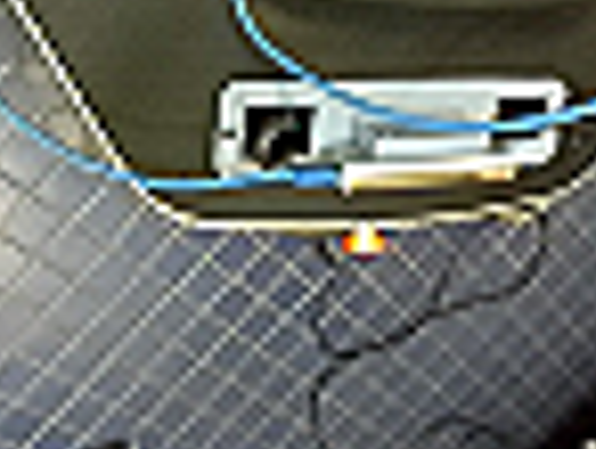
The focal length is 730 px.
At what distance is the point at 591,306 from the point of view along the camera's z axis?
112.7cm

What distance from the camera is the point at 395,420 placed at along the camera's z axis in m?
1.048

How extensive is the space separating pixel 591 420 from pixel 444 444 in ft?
0.971

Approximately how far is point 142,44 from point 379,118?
0.424 feet

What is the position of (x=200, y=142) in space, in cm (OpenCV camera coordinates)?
(-4.8, -3.9, 34.9)

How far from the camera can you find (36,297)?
71.0cm

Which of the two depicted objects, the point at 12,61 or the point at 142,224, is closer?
the point at 12,61

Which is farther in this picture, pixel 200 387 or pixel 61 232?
pixel 200 387

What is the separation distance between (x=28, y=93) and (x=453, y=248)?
1.825ft

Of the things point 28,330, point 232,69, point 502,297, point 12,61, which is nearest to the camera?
point 232,69

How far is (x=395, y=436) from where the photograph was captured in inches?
41.91

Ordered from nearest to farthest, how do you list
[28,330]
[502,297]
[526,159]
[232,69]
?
[232,69] < [526,159] < [28,330] < [502,297]

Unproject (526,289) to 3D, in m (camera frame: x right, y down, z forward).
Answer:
(0.309, 0.088, 1.045)

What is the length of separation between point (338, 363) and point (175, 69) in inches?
26.47

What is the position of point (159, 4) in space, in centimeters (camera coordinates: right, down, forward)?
(-6.1, -9.7, 31.4)

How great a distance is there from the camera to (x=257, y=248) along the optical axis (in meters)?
0.806

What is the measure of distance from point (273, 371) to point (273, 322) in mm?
73

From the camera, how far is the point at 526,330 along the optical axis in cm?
108.4

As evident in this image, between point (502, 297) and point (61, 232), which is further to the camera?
point (502, 297)

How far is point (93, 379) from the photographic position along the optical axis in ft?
2.580

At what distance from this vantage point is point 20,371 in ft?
2.425

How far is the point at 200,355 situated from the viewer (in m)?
0.839
